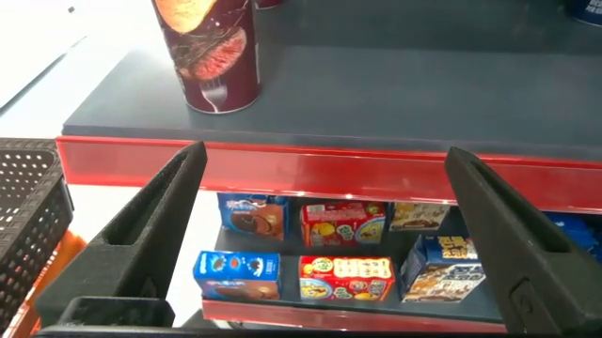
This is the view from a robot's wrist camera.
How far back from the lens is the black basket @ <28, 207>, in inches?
approximately 9.7 in

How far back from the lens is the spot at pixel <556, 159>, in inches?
approximately 8.4 in

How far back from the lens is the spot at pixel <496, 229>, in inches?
approximately 3.6 in

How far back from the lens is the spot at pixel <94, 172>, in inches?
approximately 9.1 in

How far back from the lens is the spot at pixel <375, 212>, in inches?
approximately 19.0 in

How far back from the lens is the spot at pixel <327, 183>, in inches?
approximately 8.8 in

